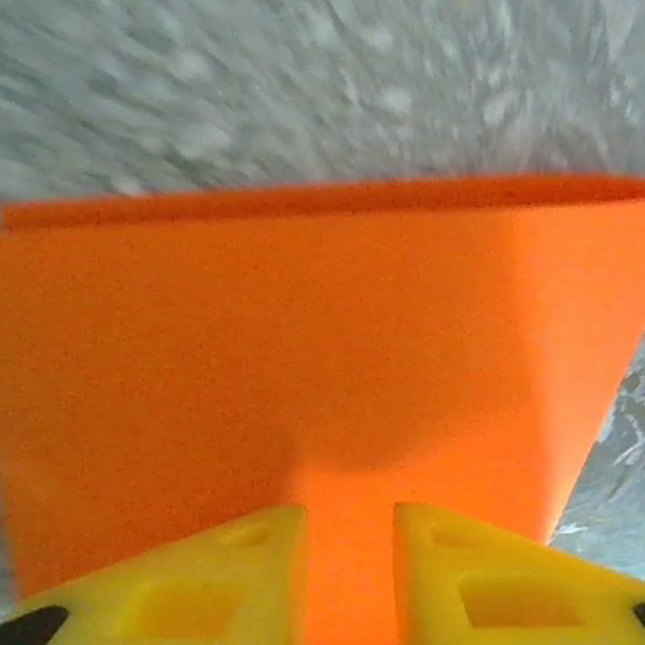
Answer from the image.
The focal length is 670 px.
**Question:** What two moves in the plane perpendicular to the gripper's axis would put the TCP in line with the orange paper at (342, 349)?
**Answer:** The offset is 0.1 cm to the left and 2.8 cm up.

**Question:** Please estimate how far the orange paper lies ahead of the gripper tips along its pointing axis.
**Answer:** About 0.6 cm, forward only.

